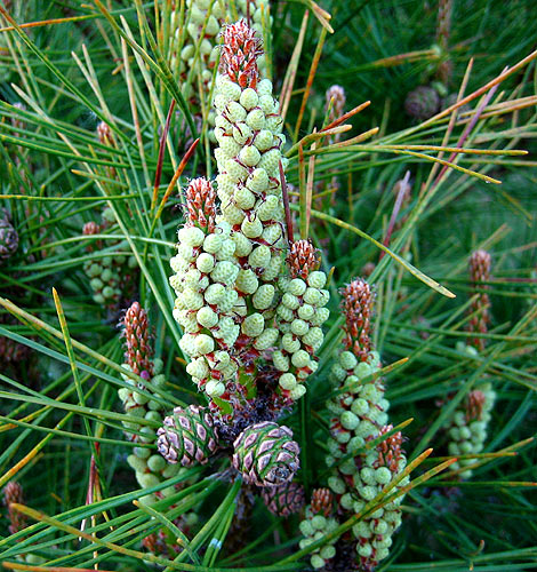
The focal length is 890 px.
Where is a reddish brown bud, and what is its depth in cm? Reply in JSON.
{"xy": [481, 296], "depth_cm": 35.9}
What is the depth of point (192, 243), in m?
0.213
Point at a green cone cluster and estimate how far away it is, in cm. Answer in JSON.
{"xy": [246, 251], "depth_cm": 22.9}
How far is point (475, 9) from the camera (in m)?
0.477
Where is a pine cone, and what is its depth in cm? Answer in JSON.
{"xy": [266, 454], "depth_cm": 23.3}
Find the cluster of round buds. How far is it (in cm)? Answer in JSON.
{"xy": [207, 291], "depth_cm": 21.7}
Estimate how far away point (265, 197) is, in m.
0.229
